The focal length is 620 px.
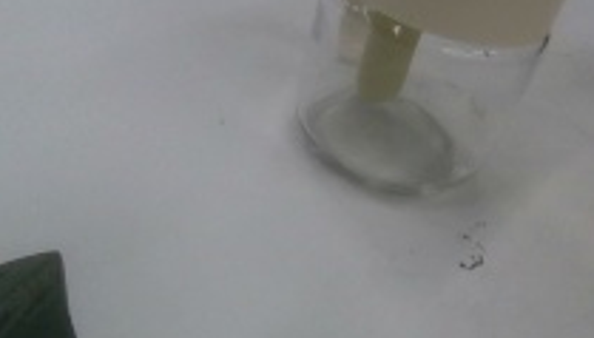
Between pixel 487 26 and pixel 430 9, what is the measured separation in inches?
0.73

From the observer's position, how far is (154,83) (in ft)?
0.898

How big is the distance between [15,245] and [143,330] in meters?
0.052

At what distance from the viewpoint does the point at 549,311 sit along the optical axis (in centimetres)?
21.9

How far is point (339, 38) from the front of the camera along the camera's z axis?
0.737ft

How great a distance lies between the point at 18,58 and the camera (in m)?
0.267

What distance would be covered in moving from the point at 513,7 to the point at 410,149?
0.203ft

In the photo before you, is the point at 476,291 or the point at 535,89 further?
the point at 535,89

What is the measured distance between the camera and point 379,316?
20.1 cm

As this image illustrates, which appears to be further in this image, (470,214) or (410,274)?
(470,214)

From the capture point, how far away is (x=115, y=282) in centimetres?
18.8

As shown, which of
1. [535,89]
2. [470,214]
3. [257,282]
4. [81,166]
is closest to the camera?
[257,282]

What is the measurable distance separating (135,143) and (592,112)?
0.244m

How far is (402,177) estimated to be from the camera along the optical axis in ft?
0.803

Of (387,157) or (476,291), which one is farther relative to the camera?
(387,157)

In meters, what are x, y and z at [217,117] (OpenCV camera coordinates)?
(-0.034, -0.021, 0.265)

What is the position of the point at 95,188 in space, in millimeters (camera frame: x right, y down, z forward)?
(-72, 7, 217)

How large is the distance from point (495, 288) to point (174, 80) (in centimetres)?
16.1

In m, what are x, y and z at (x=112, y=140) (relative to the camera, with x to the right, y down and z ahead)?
(-0.071, -0.011, 0.239)

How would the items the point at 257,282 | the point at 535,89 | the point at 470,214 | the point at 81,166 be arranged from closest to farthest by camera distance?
the point at 257,282
the point at 81,166
the point at 470,214
the point at 535,89

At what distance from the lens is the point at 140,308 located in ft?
0.602

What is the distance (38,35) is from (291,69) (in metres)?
0.117

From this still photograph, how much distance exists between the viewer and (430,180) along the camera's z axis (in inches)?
9.72
